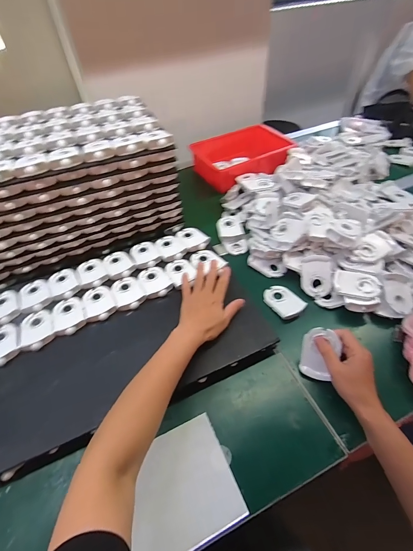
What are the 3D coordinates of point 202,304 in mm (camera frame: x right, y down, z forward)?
(-8, 52, 505)

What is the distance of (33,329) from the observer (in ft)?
1.712

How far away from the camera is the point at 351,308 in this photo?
0.532 meters

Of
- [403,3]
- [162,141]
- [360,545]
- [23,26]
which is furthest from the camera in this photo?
[403,3]

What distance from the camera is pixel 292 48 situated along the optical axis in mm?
1240

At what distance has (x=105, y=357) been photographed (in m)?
0.495

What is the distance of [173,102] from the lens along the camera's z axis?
4.030 feet

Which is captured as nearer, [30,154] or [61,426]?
[61,426]

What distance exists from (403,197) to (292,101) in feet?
2.911

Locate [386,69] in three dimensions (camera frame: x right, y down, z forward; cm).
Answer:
(90.3, -103.6, 139.8)

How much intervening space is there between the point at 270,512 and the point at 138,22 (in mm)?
1538

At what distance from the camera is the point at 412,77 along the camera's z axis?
3.895ft

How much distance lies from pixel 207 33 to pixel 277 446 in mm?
1364

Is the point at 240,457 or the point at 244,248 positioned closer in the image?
the point at 240,457

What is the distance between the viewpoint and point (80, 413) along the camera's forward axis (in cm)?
44.1

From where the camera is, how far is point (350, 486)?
67.2cm

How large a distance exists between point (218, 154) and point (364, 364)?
2.630 ft

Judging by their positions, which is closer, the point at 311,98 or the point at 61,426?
the point at 61,426

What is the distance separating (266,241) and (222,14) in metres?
0.978

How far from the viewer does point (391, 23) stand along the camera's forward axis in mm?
1376

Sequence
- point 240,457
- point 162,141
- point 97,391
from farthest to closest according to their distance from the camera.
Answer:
point 162,141, point 97,391, point 240,457

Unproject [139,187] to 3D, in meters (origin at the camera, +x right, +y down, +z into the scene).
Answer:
(-0.146, -0.192, 0.605)

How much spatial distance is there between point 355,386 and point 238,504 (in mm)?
227
